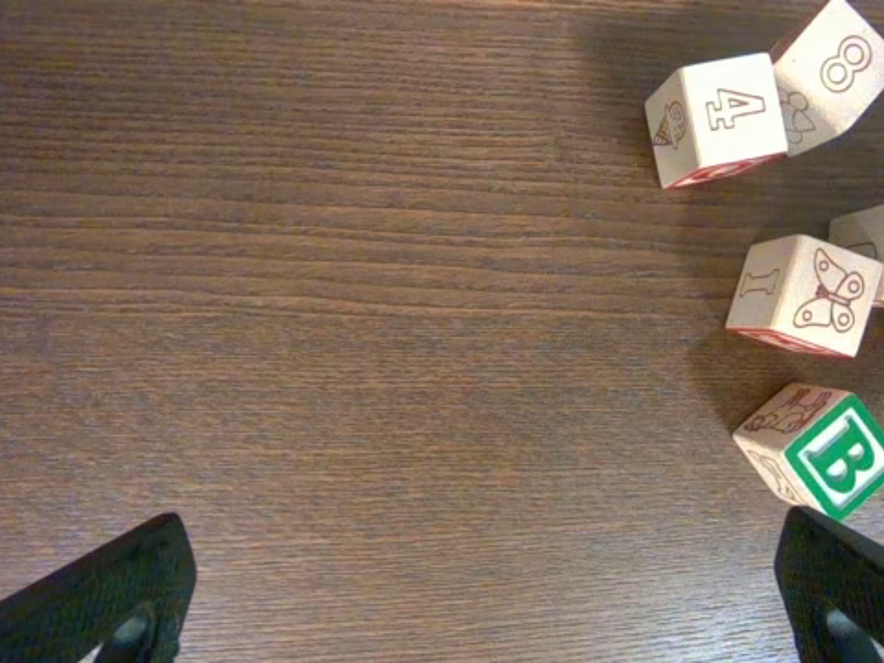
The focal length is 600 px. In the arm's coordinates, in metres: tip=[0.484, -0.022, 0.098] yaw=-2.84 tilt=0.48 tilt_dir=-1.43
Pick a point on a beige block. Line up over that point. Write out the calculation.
Beige block: at (838, 63)
Spot straight below the gripper: (460, 440)
Error right in the picture ≈ 0.112 m
Error up in the picture ≈ 0.117 m
Picture right, in the arm's axes = (cos(yaw), sin(yaw)) = (cos(-2.84), sin(-2.84)) = (-0.955, -0.297)
Picture up, in the arm's axes = (-sin(yaw), cos(yaw)) = (0.297, -0.955)
Move = error right × picture right + error up × picture up = 0.112 × (-0.955, -0.297) + 0.117 × (0.297, -0.955) = (-0.072, -0.145) m
Target = tip + move = (0.484, -0.022) + (-0.072, -0.145) = (0.412, -0.167) m
Length of the move = √((-0.072)² + (-0.145)²) = 0.162 m
Lined up to begin with (within 0.02 m)? 0.162 ≥ 0.02, so no
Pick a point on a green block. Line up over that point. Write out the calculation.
Green block: at (842, 457)
Spot straight below the gripper: (460, 440)
Error right in the picture ≈ 0.115 m
Error up in the picture ≈ -0.001 m
Picture right, in the arm's axes = (cos(yaw), sin(yaw)) = (cos(-2.84), sin(-2.84)) = (-0.955, -0.297)
Picture up, in the arm's axes = (-sin(yaw), cos(yaw)) = (0.297, -0.955)
Move = error right × picture right + error up × picture up = 0.115 × (-0.955, -0.297) + (-0.001) × (0.297, -0.955) = (-0.110, -0.033) m
Target = tip + move = (0.484, -0.022) + (-0.110, -0.033) = (0.374, -0.055) m
Length of the move = √((-0.110)² + (-0.033)²) = 0.115 m
Lined up to begin with (within 0.02 m)? 0.115 ≥ 0.02, so no
